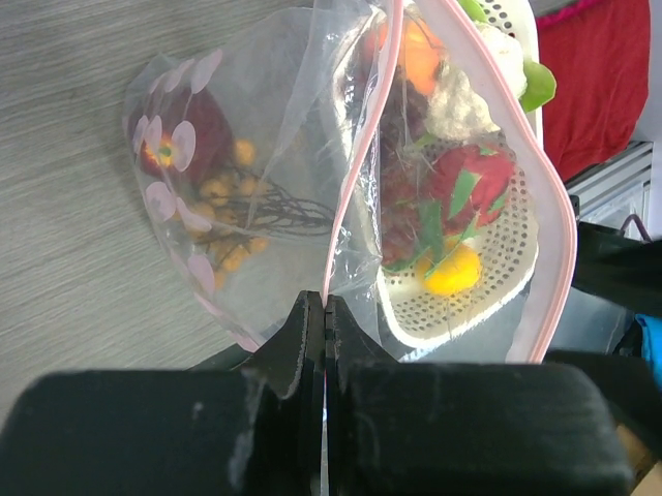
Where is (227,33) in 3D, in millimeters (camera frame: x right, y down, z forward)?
(-92, -190, 353)

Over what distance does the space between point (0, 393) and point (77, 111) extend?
0.252 m

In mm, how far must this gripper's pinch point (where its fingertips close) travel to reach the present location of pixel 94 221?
285

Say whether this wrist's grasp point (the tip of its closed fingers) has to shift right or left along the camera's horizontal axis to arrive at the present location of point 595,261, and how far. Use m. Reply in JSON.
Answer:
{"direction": "right", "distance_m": 0.184}

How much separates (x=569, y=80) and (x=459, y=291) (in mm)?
311

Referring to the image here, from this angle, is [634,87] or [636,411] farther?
[634,87]

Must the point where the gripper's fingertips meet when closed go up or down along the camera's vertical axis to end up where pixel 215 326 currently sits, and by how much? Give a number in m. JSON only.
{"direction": "down", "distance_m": 0.061}

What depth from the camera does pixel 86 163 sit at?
33.2 centimetres

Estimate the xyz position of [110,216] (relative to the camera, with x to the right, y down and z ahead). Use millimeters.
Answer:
(-193, -29, 351)

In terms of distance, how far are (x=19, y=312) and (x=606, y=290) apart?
0.449m

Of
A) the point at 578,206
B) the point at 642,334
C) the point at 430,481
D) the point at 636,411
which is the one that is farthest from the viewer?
the point at 642,334

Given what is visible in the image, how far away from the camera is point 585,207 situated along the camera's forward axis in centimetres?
66.5

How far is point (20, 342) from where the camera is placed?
34.6 centimetres

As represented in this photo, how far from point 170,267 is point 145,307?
4.6 centimetres

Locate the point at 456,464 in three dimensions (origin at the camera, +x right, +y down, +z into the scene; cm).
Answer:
(0.9, 1.6, 3.0)

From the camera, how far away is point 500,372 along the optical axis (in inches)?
1.35

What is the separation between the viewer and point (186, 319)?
16.12 inches

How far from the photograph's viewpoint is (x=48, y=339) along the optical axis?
355mm

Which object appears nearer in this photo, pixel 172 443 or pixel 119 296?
pixel 172 443

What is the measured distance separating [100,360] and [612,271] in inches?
16.92

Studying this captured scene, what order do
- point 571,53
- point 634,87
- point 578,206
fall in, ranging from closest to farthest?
point 571,53, point 634,87, point 578,206

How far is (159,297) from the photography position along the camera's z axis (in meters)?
0.390

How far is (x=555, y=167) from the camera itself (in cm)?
56.9

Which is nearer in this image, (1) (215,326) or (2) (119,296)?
(2) (119,296)

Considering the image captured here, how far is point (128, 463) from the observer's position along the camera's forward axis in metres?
0.030

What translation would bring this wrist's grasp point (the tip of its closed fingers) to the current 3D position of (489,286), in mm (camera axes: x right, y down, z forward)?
(201, 28, 358)

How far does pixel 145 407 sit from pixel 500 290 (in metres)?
0.519
